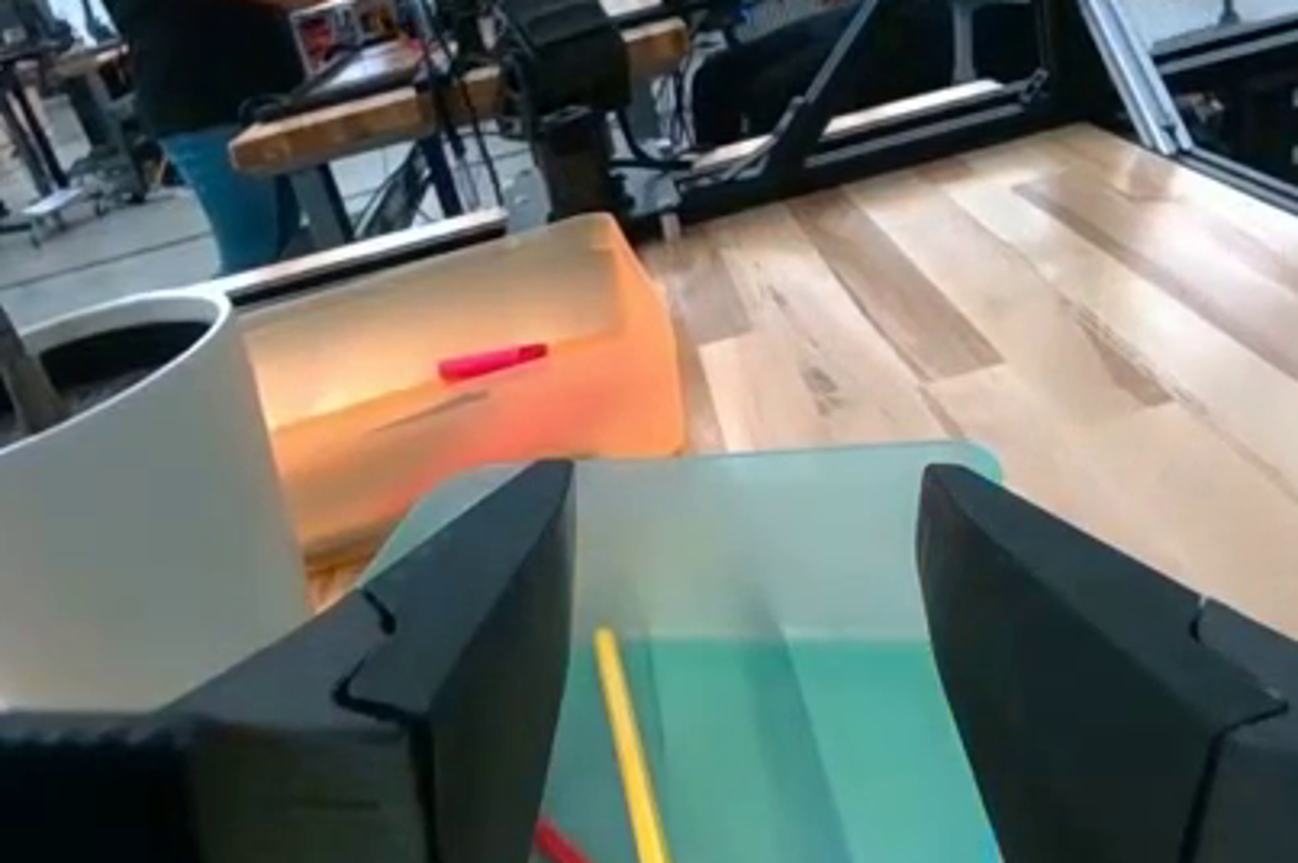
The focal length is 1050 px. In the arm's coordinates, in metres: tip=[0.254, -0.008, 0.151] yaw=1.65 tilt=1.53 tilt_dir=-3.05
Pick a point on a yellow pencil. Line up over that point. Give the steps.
Yellow pencil: pixel (610, 652)
Where the gripper would land: below the picture
Offset right in the picture ≈ -0.072 m
Offset up in the picture ≈ 0.183 m
Picture right, in the arm's axes = (cos(yaw), sin(yaw)) = (cos(1.65), sin(1.65)) = (-0.079, 0.997)
Picture up, in the arm's axes = (-sin(yaw), cos(yaw)) = (-0.997, -0.079)
Move = offset right * picture right + offset up * picture up = -0.072 * (-0.079, 0.997) + 0.183 * (-0.997, -0.079) = (-0.177, -0.086) m
Goal = tip + move = (0.254, -0.008) + (-0.177, -0.086) = (0.077, -0.094) m
Distance to move = sqrt((-0.177)^2 + (-0.086)^2) = 0.197 m
Lined up already (within 0.02 m)? 0.197 >= 0.02, so no
